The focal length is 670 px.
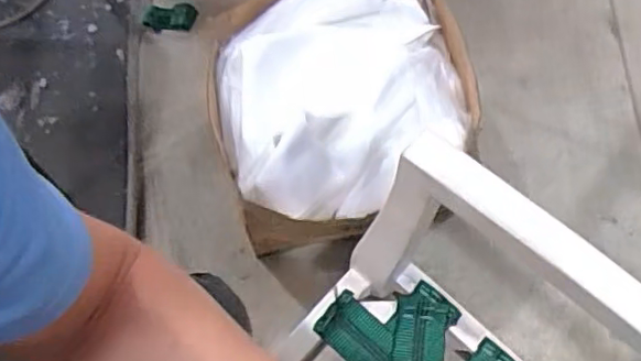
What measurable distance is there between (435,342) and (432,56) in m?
0.501

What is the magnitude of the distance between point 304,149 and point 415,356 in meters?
0.351

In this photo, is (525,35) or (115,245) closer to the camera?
(115,245)

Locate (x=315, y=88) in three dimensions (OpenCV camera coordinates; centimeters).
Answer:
(-0.6, -12.3, 90.6)

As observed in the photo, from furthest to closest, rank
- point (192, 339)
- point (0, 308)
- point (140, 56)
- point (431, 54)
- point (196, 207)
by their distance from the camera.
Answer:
point (140, 56), point (196, 207), point (431, 54), point (192, 339), point (0, 308)

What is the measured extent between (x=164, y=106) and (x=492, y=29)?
0.624m

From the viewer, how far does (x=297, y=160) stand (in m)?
0.857

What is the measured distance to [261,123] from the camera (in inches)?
36.41

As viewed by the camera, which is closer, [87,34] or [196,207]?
[196,207]

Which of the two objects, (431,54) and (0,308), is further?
(431,54)

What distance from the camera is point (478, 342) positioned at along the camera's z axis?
0.581 m

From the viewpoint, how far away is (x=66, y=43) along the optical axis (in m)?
1.286

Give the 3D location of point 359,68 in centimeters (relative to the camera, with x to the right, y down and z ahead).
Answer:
(5.4, -15.3, 92.2)

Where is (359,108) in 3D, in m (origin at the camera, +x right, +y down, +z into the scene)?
(0.052, -0.094, 0.880)

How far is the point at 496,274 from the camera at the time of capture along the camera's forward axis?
1039mm

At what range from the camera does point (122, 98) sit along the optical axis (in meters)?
1.224

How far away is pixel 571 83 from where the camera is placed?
1.206m

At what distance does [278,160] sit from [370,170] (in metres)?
0.124

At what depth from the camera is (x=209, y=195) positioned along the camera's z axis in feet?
3.730

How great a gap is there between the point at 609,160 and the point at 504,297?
0.331 meters

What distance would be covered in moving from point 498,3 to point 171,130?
658mm

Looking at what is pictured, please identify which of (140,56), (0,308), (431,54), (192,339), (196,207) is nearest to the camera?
(0,308)

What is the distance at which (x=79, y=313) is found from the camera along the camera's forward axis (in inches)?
16.34
